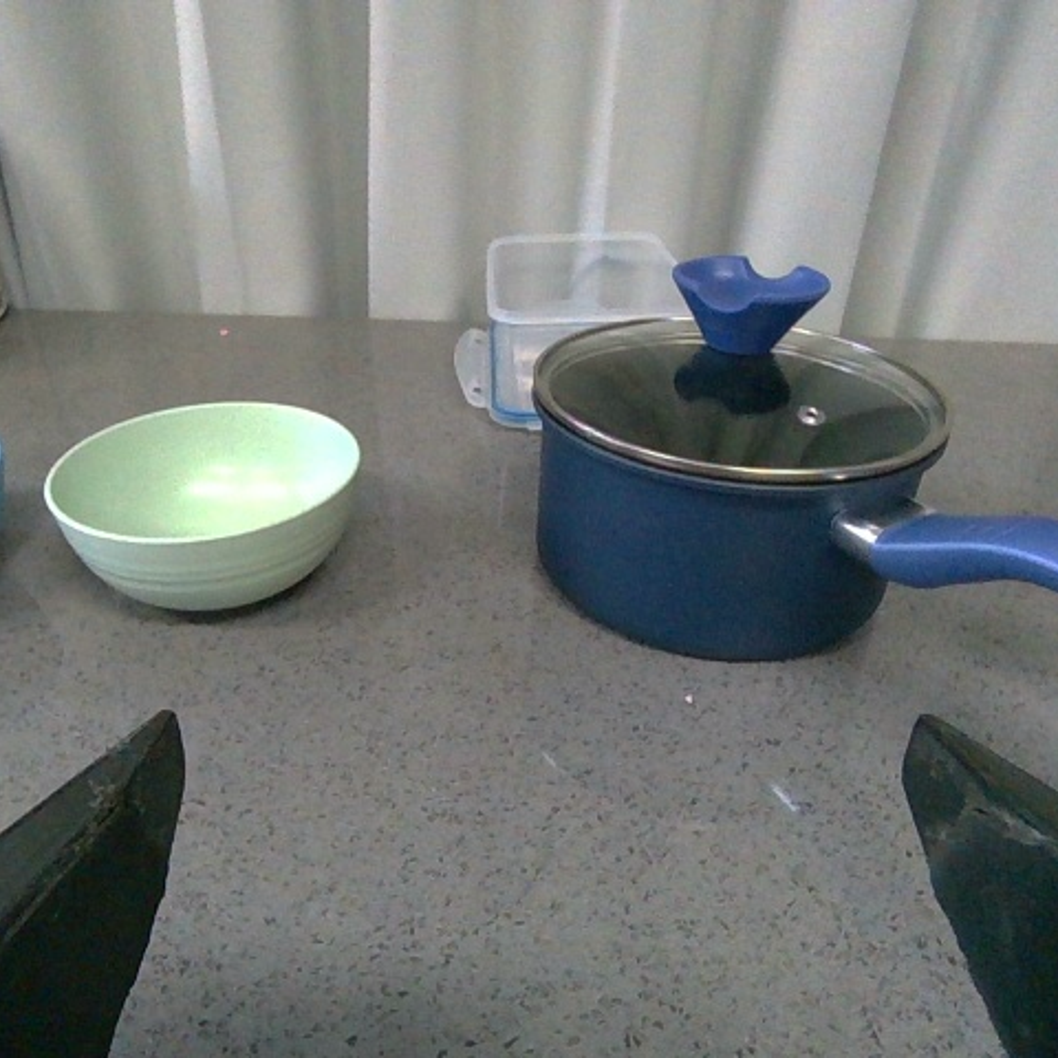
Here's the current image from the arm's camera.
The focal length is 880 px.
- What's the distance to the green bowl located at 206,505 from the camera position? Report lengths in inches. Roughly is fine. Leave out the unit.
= 17
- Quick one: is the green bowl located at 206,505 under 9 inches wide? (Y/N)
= Y.
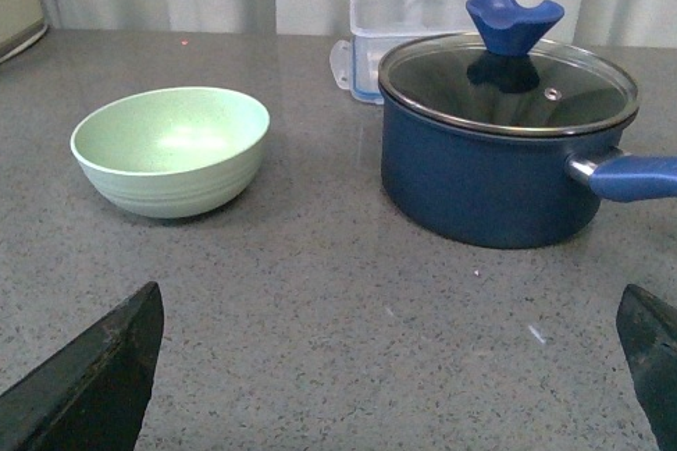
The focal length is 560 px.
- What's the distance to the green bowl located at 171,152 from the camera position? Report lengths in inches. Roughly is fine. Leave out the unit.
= 17
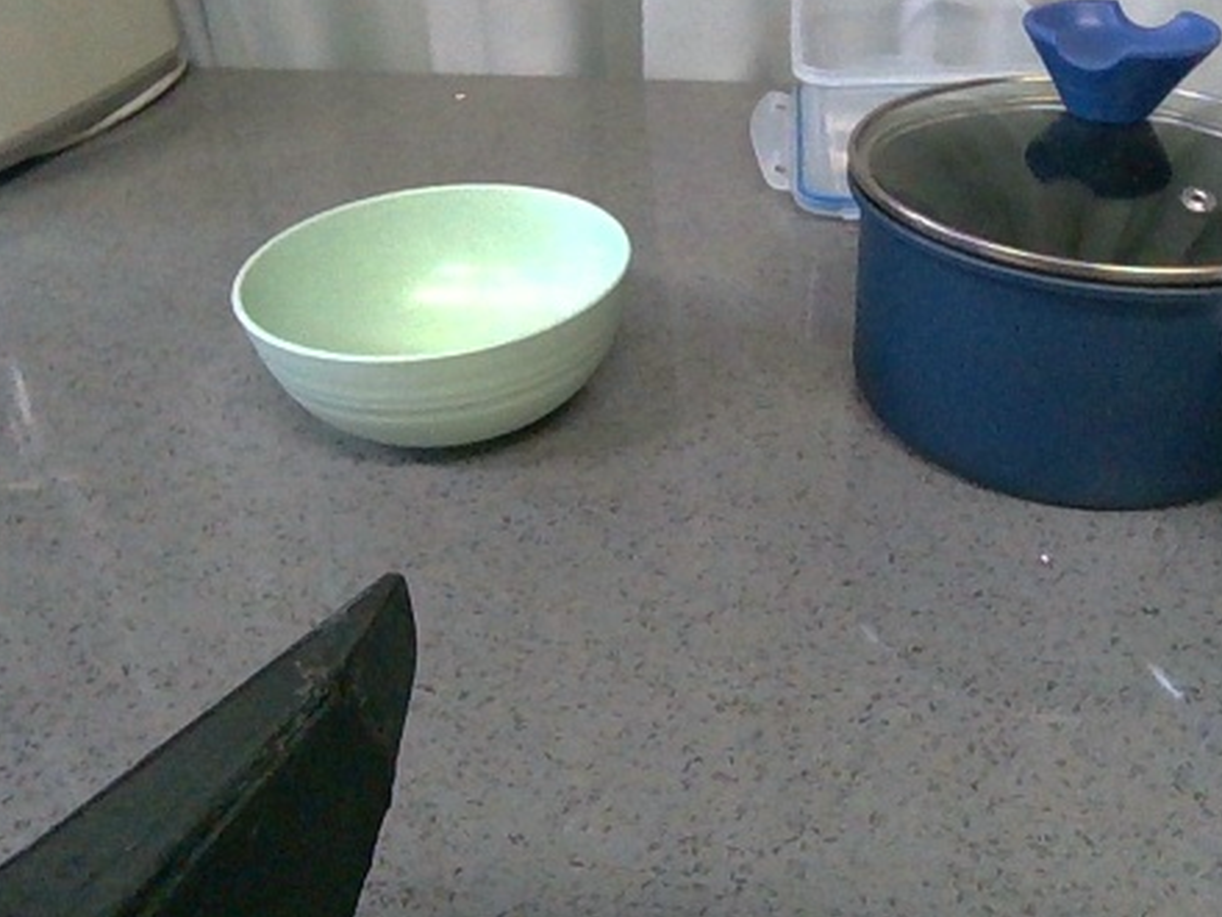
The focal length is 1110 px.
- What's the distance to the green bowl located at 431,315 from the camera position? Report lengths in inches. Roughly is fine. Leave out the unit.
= 17
